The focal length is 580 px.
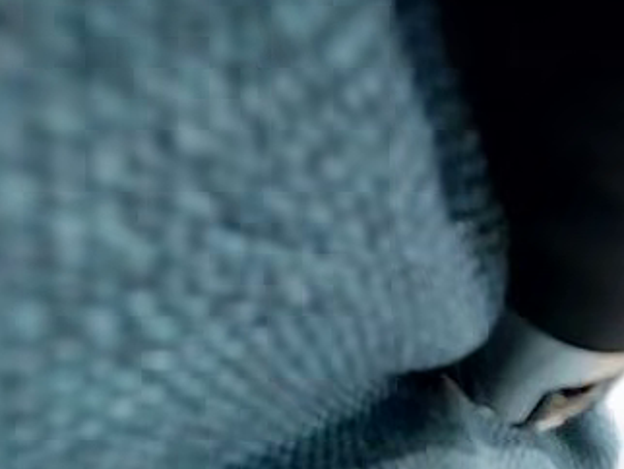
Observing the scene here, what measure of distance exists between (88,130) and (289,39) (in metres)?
0.019

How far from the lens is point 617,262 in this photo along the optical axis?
0.067m

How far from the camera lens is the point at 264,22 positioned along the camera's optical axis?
5.5cm

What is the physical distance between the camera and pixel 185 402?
62 mm

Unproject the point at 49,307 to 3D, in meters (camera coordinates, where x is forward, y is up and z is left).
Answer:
(0.054, -0.006, 0.022)

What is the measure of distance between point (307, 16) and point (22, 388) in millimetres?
41

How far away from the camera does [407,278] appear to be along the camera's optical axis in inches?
2.75

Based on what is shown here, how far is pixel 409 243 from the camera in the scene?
6.8 centimetres

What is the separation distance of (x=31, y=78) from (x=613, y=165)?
0.055 m

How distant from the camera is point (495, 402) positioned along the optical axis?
0.281 feet

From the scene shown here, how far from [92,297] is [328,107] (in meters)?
0.028

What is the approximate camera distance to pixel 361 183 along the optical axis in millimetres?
63

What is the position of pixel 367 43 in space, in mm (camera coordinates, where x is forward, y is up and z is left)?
(60, 18, -6)

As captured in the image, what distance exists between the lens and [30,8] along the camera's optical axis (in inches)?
1.93

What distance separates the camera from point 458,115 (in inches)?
2.66

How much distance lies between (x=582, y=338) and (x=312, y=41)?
5.1 centimetres

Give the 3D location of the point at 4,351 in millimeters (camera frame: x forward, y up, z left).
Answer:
(53, -10, 25)
